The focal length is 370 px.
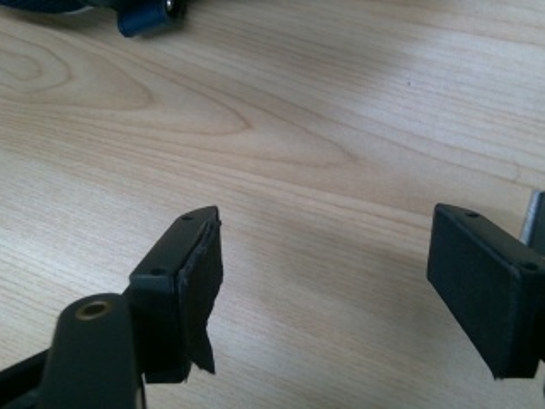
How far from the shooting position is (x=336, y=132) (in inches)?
5.06

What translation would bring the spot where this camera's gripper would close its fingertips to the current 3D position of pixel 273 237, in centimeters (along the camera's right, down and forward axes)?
(-1.6, 0.5, 1.7)

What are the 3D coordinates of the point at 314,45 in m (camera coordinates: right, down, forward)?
(0.015, -0.058, 0.133)

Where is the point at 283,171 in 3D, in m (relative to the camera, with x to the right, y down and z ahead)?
(0.004, -0.012, 0.131)

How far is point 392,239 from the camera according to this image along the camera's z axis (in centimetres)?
12.2

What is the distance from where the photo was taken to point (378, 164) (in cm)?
12.5

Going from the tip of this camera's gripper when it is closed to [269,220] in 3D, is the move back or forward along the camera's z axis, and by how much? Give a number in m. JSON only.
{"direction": "forward", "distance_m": 0.018}

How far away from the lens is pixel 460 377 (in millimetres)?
113

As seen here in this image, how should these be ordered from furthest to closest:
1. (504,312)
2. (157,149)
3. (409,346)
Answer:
(157,149), (409,346), (504,312)

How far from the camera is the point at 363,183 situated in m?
0.125

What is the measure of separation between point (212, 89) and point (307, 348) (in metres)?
0.098

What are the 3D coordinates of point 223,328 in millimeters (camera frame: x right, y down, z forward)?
(-17, 43, 129)

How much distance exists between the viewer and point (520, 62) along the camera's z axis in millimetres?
120

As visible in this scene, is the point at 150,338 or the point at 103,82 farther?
the point at 103,82

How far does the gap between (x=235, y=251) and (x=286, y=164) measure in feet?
0.116

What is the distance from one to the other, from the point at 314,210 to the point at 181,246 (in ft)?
0.194

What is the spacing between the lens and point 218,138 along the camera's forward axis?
13.6 centimetres

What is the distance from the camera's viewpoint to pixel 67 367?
2.15 inches

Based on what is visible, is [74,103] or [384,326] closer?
[384,326]

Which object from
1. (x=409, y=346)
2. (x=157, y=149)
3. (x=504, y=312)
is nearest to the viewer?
(x=504, y=312)

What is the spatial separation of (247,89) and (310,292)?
0.249ft

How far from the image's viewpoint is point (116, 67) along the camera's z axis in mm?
147

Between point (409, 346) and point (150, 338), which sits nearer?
point (150, 338)

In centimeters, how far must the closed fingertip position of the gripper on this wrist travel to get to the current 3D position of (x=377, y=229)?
2.2

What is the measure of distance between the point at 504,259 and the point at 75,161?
14.5cm

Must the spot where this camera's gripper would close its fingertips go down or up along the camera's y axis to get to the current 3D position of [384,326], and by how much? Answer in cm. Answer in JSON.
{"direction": "down", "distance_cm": 3.4}

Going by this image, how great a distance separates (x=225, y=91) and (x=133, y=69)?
38 mm
